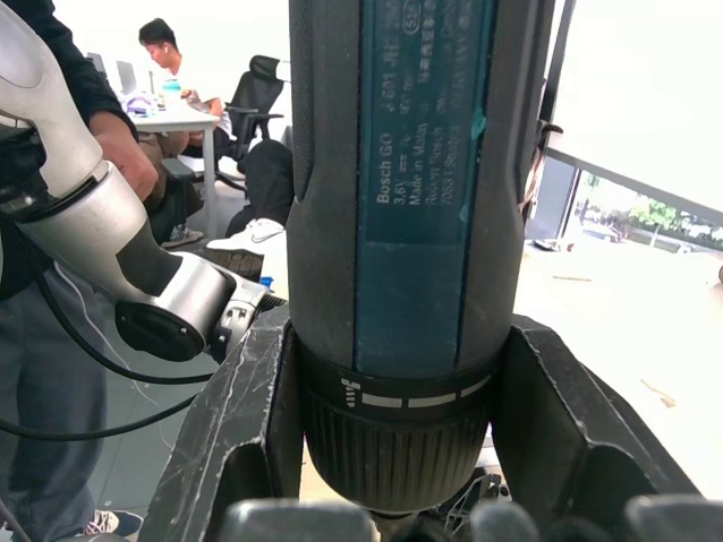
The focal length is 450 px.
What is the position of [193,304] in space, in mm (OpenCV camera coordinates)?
(-111, 23, 293)

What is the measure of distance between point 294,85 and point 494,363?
0.177ft

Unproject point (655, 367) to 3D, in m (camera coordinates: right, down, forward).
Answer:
(0.298, 0.098, 0.445)

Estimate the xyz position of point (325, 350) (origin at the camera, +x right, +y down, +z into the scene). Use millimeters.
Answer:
(-6, 13, 70)

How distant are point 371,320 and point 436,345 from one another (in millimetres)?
11

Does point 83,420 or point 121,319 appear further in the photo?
point 83,420

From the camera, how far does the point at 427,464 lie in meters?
0.076

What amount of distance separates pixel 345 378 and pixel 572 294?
0.601m

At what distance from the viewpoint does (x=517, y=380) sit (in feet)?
0.242

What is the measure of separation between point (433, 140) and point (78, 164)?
246mm

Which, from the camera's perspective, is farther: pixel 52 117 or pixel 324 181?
pixel 52 117

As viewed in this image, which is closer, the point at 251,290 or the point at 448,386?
the point at 448,386

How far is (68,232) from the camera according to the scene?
0.807 ft

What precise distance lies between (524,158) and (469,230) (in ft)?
0.045

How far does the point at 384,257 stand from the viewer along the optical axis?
0.061m

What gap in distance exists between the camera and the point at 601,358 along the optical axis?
17.96 inches

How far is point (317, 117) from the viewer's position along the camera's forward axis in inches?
2.36

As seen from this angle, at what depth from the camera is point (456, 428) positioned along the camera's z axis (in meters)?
0.076

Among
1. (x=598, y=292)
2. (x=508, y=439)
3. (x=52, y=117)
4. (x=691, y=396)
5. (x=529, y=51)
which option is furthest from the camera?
(x=598, y=292)

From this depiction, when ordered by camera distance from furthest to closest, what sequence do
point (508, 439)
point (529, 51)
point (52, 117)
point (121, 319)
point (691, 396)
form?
point (691, 396)
point (121, 319)
point (52, 117)
point (508, 439)
point (529, 51)

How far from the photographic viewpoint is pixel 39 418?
2.235 feet

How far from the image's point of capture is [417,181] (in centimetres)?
5.9
